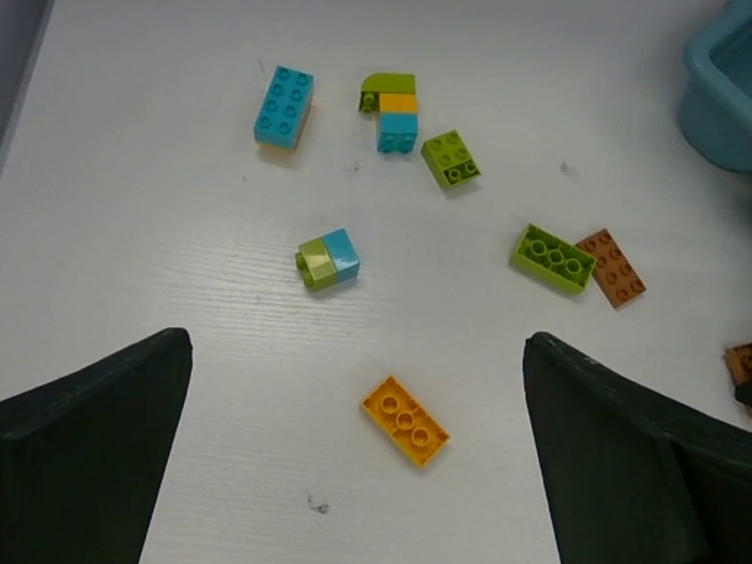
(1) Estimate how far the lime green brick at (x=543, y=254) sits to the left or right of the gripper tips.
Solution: 14cm to the right
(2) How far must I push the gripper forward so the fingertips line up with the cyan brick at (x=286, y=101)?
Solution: ~32cm
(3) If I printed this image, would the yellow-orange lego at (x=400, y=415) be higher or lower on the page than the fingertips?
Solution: lower
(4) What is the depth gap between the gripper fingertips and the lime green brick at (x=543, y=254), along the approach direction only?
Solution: ~23cm
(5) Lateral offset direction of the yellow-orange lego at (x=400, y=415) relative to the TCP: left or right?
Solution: right
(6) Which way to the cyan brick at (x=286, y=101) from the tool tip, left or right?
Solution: left
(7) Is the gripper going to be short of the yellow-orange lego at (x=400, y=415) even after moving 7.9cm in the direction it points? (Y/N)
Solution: Y
